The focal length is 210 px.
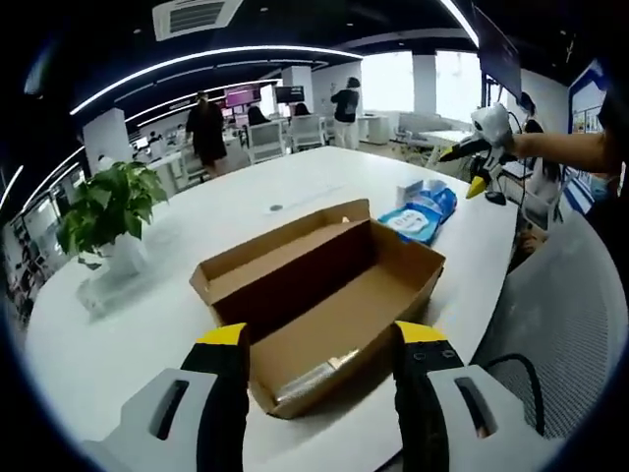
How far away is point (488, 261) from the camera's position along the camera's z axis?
0.352 meters

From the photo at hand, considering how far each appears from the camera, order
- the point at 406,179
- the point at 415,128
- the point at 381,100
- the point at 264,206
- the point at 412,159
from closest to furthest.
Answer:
the point at 264,206 < the point at 406,179 < the point at 412,159 < the point at 415,128 < the point at 381,100

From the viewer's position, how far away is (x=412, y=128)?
3870mm

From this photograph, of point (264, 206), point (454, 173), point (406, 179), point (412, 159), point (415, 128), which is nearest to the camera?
point (264, 206)

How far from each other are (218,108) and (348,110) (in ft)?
7.085

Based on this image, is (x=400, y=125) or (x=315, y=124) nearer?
(x=315, y=124)

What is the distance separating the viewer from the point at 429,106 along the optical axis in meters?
3.729

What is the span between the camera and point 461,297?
295mm

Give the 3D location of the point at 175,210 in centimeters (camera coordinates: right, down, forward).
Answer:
(-60.2, -9.5, 69.2)

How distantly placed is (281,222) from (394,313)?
36.5 cm

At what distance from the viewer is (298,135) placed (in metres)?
3.024

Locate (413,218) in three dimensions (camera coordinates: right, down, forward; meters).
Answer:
(0.207, -0.035, 0.442)

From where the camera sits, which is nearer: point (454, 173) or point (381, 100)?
point (454, 173)

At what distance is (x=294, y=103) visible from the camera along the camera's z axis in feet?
11.043

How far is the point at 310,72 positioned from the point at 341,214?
22.991 ft

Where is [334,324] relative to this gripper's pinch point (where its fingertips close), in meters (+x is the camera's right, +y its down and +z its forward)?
(0.020, 0.084, 0.163)

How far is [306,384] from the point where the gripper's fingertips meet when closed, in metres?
0.140

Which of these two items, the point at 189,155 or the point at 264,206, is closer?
the point at 264,206

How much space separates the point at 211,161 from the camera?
95.99 inches

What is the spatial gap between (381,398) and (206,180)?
10.748ft

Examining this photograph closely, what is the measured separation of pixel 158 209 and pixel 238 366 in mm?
991

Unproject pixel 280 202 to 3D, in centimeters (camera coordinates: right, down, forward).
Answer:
(-13.2, -10.0, 63.9)

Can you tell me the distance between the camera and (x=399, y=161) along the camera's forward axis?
36.91 inches

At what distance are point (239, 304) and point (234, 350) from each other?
0.184 meters

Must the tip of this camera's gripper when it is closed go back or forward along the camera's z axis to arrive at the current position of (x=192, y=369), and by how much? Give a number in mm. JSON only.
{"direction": "back", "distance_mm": 64}

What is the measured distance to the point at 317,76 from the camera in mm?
5570

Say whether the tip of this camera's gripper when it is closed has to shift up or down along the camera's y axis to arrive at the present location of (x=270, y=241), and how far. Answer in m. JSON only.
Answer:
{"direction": "up", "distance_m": 0.035}
